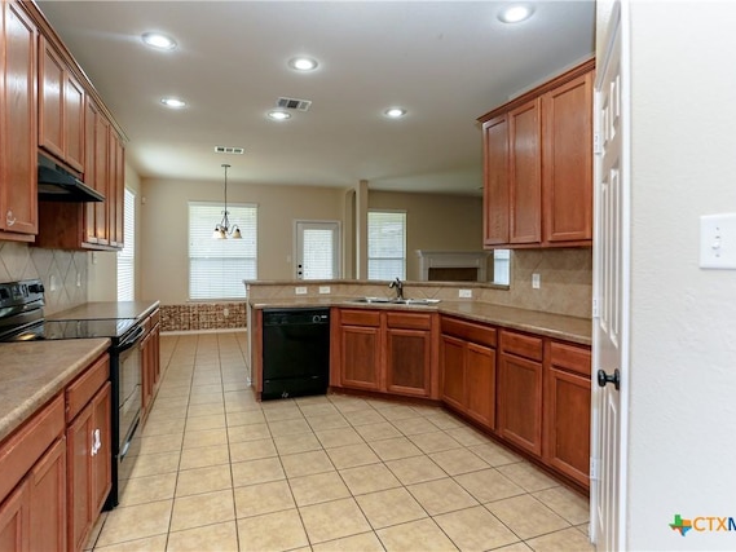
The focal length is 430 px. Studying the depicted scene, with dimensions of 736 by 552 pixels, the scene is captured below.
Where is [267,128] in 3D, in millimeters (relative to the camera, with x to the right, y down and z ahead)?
(-1059, -1550, 4495)

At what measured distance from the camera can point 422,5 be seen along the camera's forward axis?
229 centimetres

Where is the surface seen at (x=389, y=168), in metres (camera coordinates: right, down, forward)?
(0.33, -1.61, 6.42)

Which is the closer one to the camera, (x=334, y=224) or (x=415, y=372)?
(x=415, y=372)

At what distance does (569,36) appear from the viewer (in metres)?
2.64

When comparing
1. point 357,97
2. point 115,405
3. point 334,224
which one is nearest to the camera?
point 115,405

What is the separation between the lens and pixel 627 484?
112 centimetres

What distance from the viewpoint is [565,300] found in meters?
2.99

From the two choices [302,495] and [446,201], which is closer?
[302,495]

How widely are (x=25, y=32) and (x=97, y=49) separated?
1049 millimetres

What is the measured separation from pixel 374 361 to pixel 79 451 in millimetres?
2462

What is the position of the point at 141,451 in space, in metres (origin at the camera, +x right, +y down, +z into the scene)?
(-1.46, 1.14, 2.77)

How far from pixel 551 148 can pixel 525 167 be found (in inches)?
9.5

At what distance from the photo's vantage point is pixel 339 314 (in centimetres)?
390

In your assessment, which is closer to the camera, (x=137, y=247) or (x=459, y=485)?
(x=459, y=485)

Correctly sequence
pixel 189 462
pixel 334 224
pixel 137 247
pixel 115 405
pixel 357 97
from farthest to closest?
pixel 334 224, pixel 137 247, pixel 357 97, pixel 189 462, pixel 115 405

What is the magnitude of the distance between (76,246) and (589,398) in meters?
3.19

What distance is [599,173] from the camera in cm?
173

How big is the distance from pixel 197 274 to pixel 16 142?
231 inches

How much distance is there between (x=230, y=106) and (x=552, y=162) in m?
2.78

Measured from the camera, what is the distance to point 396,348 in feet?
12.2

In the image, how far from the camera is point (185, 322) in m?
7.26

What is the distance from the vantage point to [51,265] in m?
3.04
